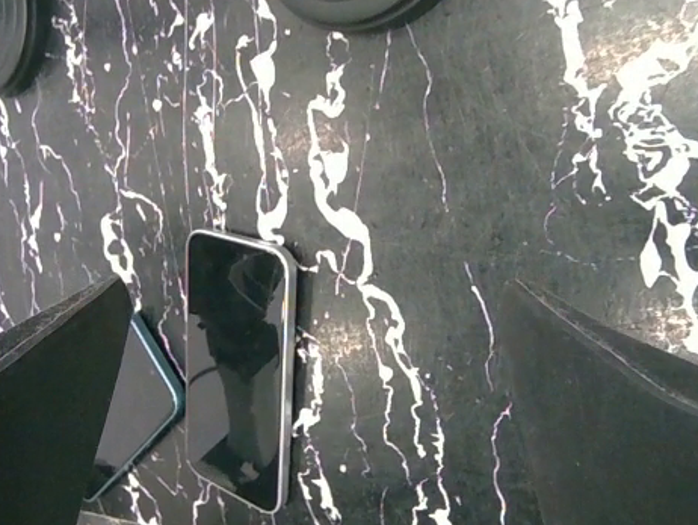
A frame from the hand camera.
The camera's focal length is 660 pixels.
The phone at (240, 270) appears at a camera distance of 33.4 centimeters.
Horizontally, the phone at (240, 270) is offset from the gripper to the left.
